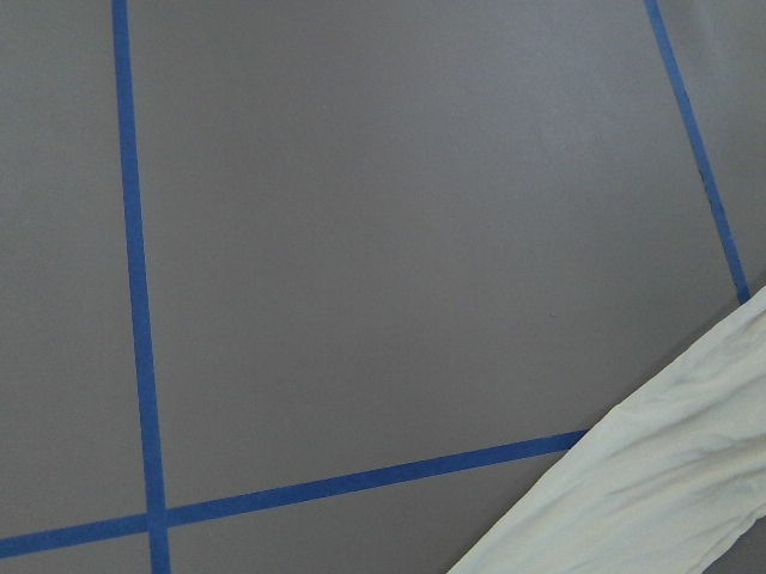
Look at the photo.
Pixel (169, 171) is 0.0 cm above the table.
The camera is 34.4 cm above the table.
